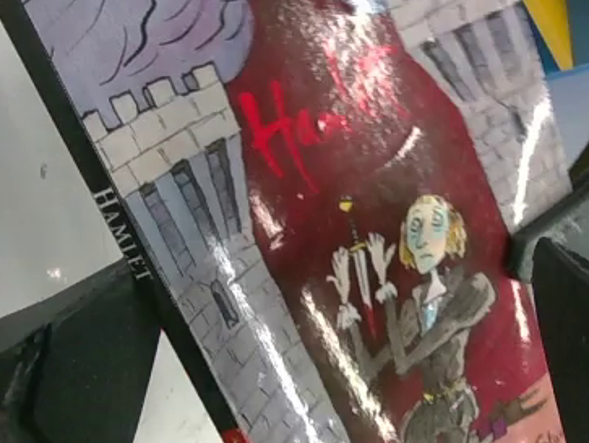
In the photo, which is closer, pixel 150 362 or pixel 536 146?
pixel 150 362

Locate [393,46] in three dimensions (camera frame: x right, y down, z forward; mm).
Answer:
(24, -43, 153)

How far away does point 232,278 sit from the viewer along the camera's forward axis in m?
0.140

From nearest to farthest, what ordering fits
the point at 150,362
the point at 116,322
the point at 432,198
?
the point at 116,322 < the point at 150,362 < the point at 432,198

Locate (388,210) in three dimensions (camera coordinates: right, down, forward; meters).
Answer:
(0.024, -0.003, 0.158)

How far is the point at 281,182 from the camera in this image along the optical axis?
0.472 feet

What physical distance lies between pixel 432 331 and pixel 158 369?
19.6 cm

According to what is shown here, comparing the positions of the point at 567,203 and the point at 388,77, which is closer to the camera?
the point at 388,77

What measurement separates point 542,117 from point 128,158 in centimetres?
11.9

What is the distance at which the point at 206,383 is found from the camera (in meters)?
0.140

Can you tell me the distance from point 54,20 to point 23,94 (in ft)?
0.626

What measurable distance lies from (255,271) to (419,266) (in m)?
0.047

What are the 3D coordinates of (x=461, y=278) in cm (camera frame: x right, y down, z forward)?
(4.6, 1.6, 17.2)

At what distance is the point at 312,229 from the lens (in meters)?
0.149

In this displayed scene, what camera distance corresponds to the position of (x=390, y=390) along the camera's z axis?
0.546 feet

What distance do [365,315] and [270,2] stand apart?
0.078 metres

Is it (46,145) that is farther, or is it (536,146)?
(46,145)

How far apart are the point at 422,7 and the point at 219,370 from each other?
9.9 centimetres

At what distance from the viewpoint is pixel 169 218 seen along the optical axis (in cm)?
13.1

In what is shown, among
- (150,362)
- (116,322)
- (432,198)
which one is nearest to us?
(116,322)

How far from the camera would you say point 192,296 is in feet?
0.442

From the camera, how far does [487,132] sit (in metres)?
0.169

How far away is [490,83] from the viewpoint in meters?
0.168
